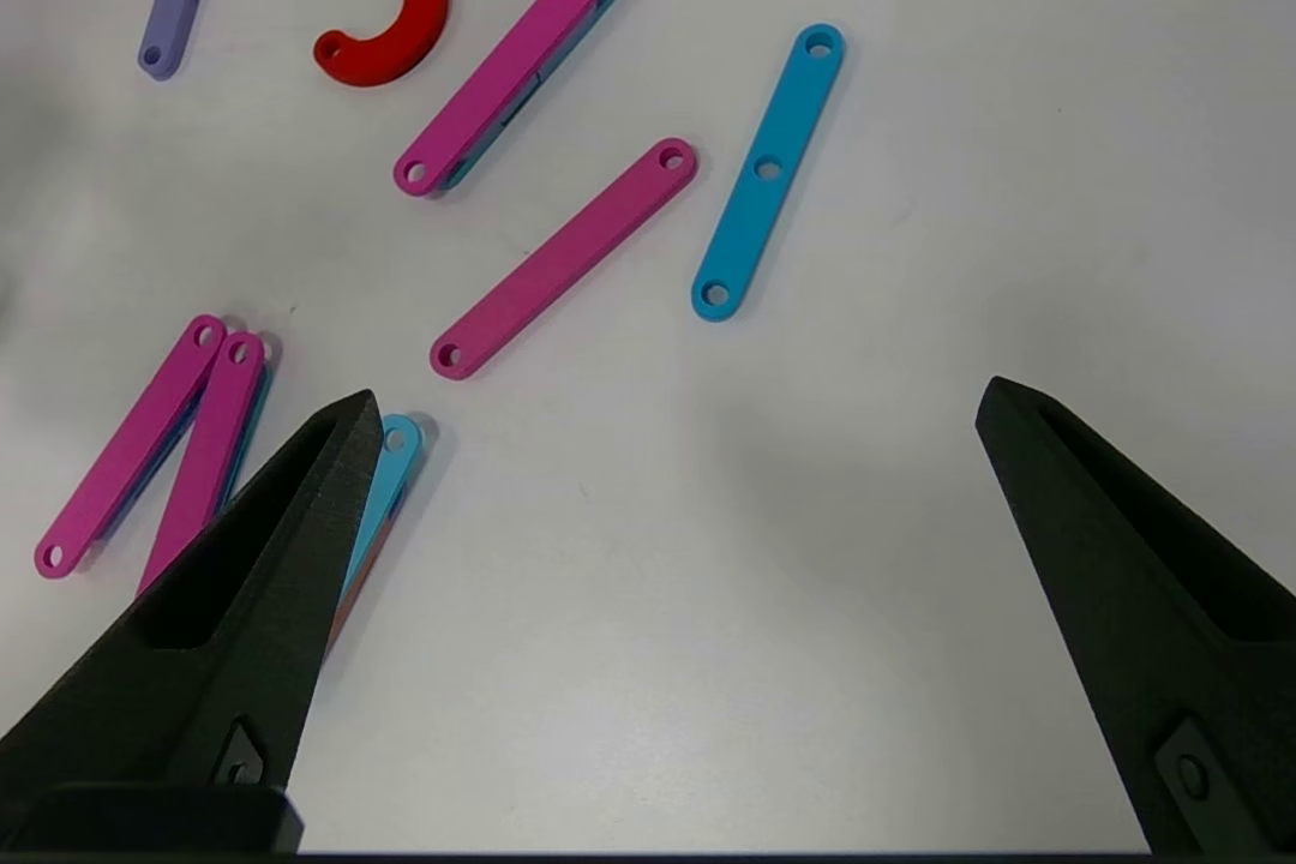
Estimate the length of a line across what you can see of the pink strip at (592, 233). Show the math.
True span ~ 12.8 cm
Endpoints: (437, 371), (690, 147)
Span in pixels = sqrt((690 - 437)**2 + (371 - 147)**2) = 338 px
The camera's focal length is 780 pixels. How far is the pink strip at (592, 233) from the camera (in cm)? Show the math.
Depth = focal length * true span / span in pixels = 780 * 12.8 / 338 = 29.5 cm
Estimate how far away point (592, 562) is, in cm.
27.9
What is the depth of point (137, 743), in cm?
6.7
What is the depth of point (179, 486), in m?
0.314
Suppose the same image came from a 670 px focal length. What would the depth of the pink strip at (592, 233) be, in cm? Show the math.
Depth = focal length * true span / span in pixels = 670 * 12.8 / 338 = 25.4 cm
